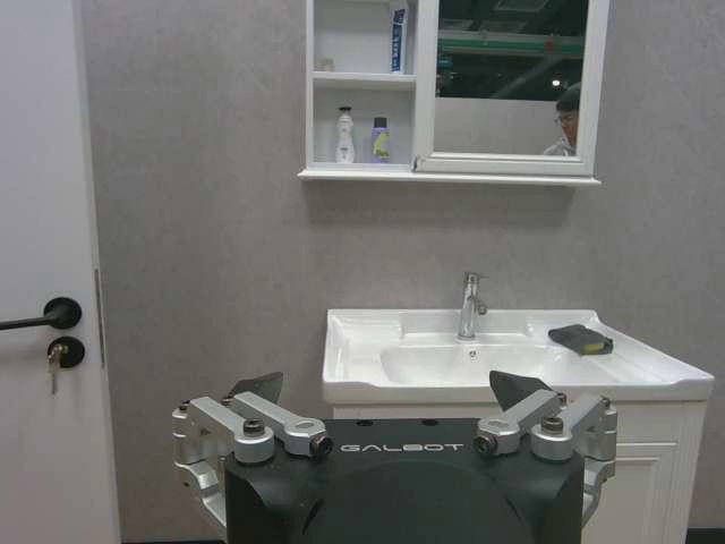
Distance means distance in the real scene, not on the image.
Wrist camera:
How distant is the spot at <267, 342> from the spot at <331, 51>?
Answer:
The estimated distance from the spot at <267, 342> to the spot at <331, 51> is 758 millimetres.
Estimate the distance from the camera to the towel. Answer 'NOT_FOUND' if you can't see it.
Answer:
The camera depth at the towel is 1106 millimetres.
